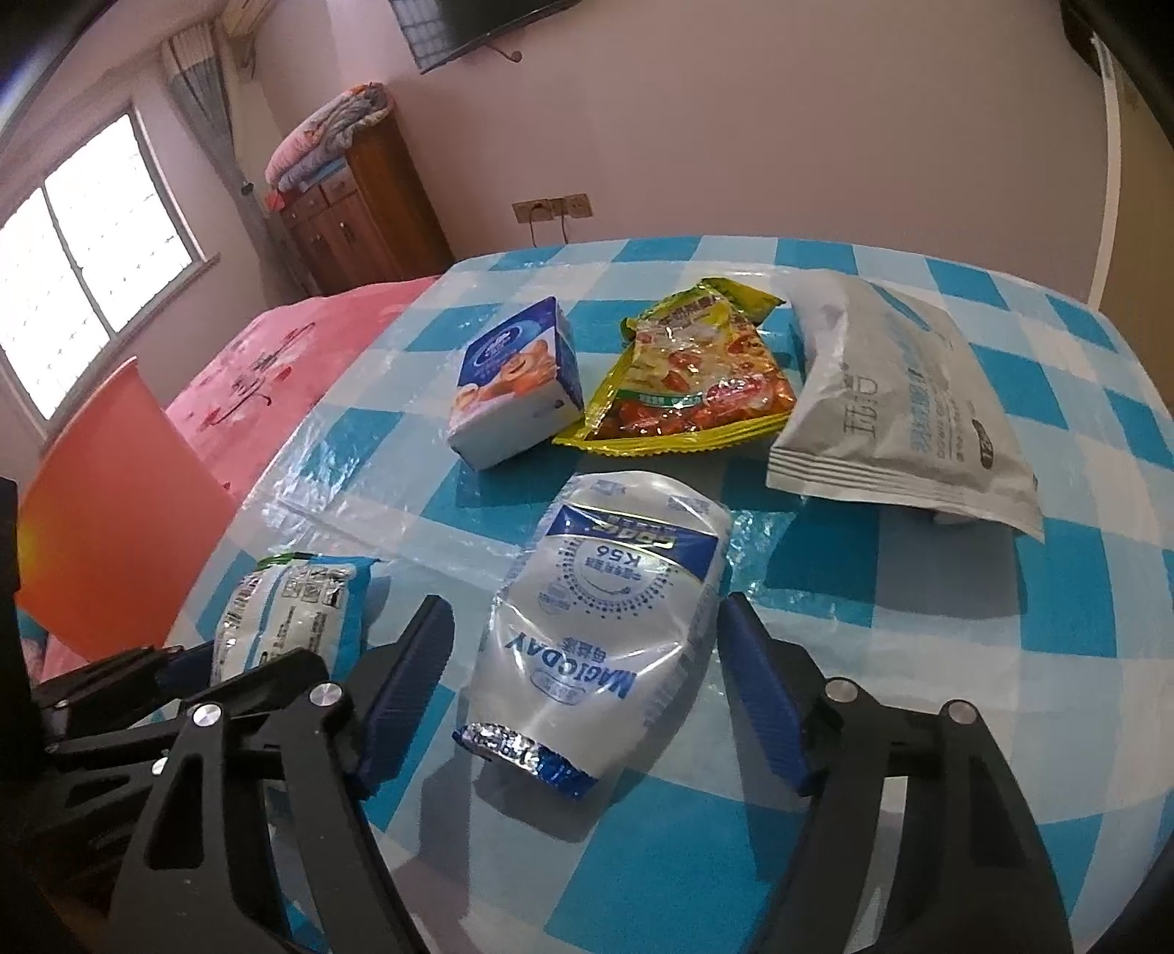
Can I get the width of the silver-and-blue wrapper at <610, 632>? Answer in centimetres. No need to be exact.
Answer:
5 centimetres
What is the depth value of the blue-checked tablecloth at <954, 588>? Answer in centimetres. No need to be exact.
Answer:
10 centimetres
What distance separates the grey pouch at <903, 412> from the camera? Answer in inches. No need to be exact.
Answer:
4 inches
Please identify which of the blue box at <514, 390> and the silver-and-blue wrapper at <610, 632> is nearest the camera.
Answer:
the silver-and-blue wrapper
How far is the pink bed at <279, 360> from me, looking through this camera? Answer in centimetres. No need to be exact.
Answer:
73 centimetres
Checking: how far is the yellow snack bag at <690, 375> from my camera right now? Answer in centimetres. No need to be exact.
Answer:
16 centimetres
